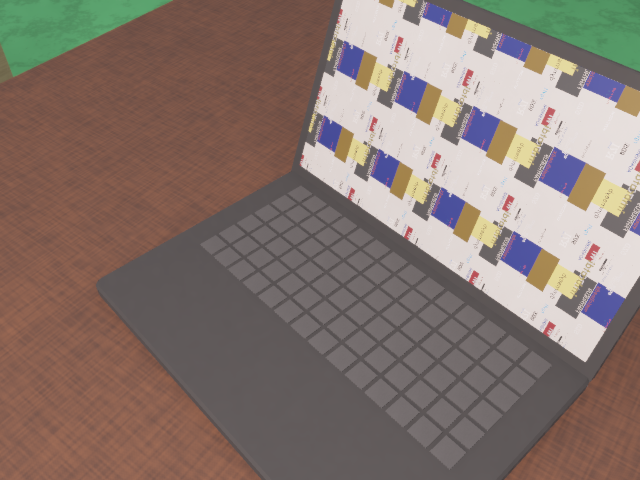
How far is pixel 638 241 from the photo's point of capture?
1.284ft

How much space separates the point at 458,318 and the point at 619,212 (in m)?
0.134

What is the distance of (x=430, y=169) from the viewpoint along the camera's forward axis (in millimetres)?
487

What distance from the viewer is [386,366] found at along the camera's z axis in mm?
439

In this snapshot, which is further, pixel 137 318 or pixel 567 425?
pixel 137 318

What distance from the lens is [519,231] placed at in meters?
0.446

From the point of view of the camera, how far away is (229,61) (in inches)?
29.98

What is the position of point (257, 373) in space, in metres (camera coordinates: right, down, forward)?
(-0.043, 0.092, 0.436)

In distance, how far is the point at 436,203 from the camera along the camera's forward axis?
489 millimetres

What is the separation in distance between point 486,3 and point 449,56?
2387mm

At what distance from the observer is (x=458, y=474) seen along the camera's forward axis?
15.16 inches

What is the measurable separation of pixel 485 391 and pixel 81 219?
372mm

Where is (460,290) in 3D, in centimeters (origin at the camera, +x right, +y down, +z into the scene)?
(10.8, 3.9, 48.9)

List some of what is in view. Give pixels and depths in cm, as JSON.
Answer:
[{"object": "laptop", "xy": [411, 255], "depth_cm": 51.6}]

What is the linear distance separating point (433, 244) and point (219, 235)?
0.177 metres

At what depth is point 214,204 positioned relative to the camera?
0.578 meters

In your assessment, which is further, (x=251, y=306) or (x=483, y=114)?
(x=251, y=306)

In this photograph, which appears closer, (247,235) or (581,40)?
(247,235)
